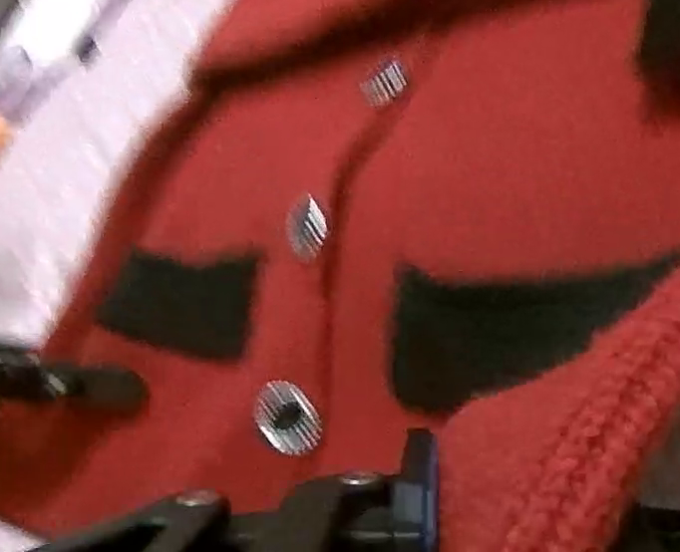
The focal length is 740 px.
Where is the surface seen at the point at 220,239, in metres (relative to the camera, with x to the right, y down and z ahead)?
(-0.054, -0.016, 0.334)

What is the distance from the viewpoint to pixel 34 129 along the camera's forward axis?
2.741 feet

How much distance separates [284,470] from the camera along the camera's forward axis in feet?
0.810

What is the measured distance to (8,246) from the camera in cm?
63.1

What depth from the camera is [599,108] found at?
0.689ft

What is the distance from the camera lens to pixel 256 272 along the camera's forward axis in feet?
0.994

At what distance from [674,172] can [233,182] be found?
0.725 feet

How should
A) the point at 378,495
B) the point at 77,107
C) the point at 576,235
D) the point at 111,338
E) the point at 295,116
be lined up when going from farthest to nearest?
the point at 77,107 → the point at 111,338 → the point at 295,116 → the point at 576,235 → the point at 378,495

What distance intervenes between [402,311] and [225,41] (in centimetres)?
23.3

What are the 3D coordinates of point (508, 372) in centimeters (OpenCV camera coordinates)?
(4.5, 2.6, 19.6)

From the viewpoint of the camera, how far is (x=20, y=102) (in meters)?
0.993

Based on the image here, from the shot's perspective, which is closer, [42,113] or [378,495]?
[378,495]

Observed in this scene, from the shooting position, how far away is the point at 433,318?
0.224m

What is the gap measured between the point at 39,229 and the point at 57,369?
0.299 meters

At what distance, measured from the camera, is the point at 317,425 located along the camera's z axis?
0.245 meters

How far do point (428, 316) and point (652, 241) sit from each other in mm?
75

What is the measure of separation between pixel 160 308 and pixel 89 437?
0.235 ft

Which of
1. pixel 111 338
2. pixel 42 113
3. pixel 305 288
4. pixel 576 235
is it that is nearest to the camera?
pixel 576 235

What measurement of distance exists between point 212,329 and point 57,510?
0.118 meters

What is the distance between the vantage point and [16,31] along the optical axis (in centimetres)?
111.4

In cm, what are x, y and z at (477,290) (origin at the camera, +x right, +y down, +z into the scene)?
(4.0, 0.4, 21.4)

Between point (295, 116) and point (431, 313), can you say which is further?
point (295, 116)

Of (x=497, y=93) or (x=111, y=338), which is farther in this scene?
(x=111, y=338)
